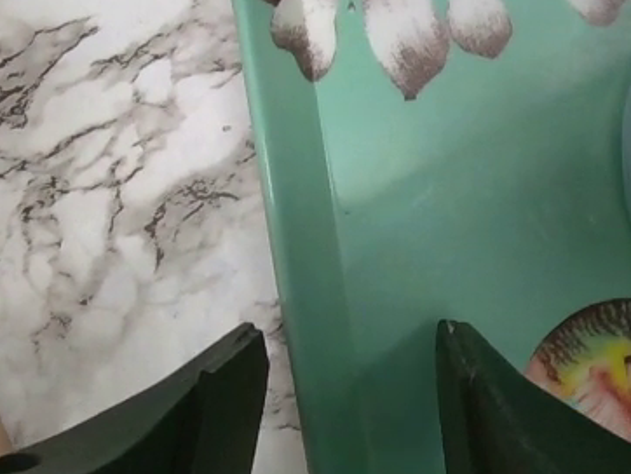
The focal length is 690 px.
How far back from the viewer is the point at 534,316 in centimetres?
14.8

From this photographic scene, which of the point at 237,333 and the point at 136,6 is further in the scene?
the point at 136,6

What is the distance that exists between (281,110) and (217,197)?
0.03m

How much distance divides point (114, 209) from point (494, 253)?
0.300ft

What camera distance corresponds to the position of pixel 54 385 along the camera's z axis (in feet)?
0.58

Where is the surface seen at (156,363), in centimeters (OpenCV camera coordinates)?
(-3.9, 3.1, 17.1)

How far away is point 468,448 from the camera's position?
0.351ft

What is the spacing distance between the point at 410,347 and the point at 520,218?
38 millimetres

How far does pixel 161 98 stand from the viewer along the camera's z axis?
16.7 cm

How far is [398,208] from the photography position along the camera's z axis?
6.02 inches

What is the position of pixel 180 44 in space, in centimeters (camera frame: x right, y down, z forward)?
(-3.1, -4.5, 16.5)

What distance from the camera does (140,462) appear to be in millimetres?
78

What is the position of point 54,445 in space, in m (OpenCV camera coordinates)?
(-0.031, 0.025, 0.085)

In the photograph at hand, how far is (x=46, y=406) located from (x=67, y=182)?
0.06 m

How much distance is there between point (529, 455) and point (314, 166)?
0.09 metres

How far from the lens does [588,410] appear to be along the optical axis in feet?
0.48

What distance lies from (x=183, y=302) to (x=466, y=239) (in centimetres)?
6.9

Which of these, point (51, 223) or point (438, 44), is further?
point (51, 223)

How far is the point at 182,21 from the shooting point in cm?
16.5

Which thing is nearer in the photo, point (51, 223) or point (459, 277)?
point (459, 277)

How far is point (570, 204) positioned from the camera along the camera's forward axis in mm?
146
